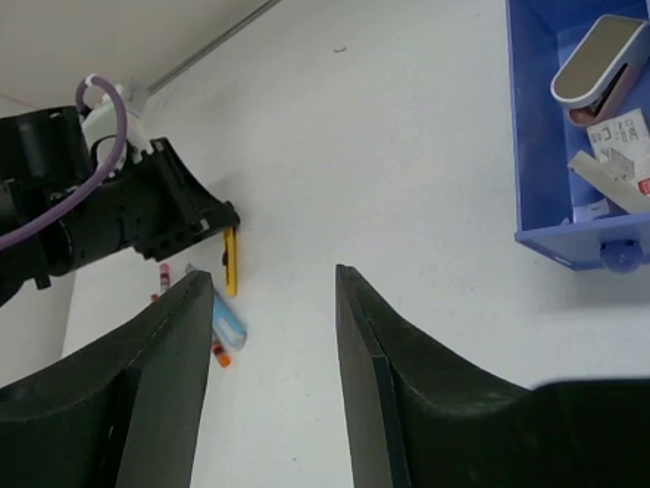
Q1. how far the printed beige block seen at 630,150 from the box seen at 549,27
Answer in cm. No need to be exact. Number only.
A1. 11

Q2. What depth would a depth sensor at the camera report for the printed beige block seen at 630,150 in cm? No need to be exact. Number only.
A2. 32

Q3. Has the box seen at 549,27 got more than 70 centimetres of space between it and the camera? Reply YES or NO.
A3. NO.

